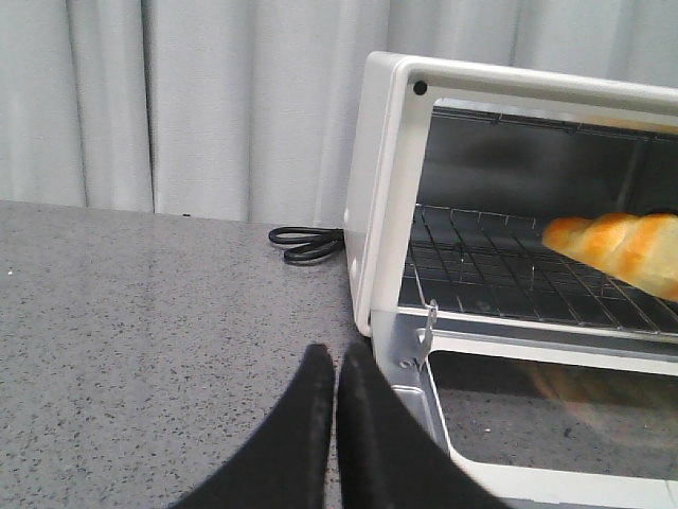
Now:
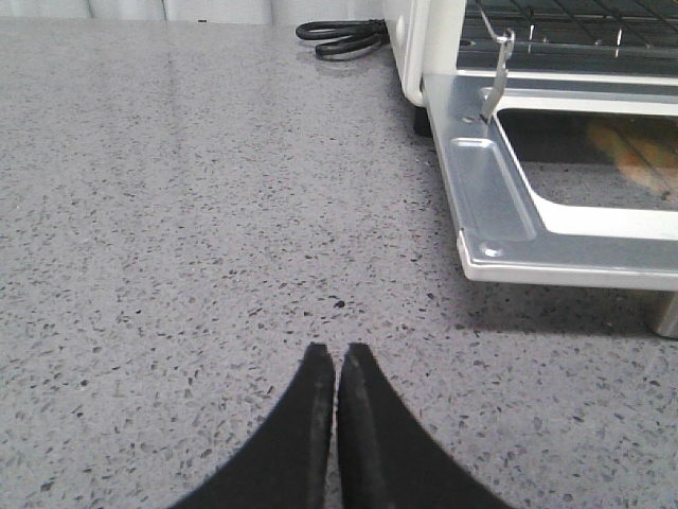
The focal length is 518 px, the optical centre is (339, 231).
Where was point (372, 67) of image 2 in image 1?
[331, 273]
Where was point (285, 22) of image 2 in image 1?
[260, 219]
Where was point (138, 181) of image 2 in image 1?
[117, 400]
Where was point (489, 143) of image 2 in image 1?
[420, 392]
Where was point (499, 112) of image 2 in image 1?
[431, 354]
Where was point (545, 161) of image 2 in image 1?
[471, 390]
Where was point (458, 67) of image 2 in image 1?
[399, 305]
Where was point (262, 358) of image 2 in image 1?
out of view
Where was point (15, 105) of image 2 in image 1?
[10, 306]
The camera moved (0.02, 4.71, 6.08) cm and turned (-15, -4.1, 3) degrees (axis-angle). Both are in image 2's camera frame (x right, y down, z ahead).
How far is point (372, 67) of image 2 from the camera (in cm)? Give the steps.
Same point in image 1: (331, 273)
Lens distortion: small
Corrected for the turn = (331, 273) rotated by (15, 4.1, -3) degrees = (367, 136)
Shift in y = 136 - 67 = 69 px
Pixels from centre = 136 - 231 = -95 px
Depth = (focal length * move down - pixels from centre * move ahead) / shift = (518 * 4.71 - (-95) * 6.08) / 69 = (2439.78 - (-577.6)) / 69 = 3017.38 / 69 = 43.7 cm
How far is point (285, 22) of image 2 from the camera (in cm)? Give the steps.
Same point in image 1: (260, 219)
Lens distortion: small
Corrected for the turn = (260, 219) rotated by (15, 4.1, -3) degrees = (291, 83)
Shift in y = 83 - 22 = 61 px
Pixels from centre = 83 - 231 = -148 px
Depth = (focal length * move down - pixels from centre * move ahead) / shift = (518 * 4.71 - (-148) * 6.08) / 61 = (2439.78 - (-899.84)) / 61 = 3339.62 / 61 = 54.7 cm
